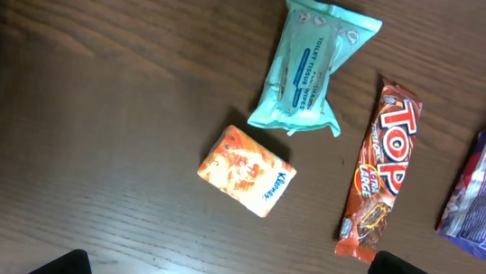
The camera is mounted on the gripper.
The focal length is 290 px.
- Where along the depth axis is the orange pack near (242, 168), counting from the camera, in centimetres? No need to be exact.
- ~26cm
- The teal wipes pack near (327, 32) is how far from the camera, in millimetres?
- ~240mm
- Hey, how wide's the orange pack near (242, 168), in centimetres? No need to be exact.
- ~5cm
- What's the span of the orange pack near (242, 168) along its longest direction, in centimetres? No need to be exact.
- ~7cm
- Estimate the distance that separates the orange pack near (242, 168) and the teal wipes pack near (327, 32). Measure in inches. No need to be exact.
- ~5in
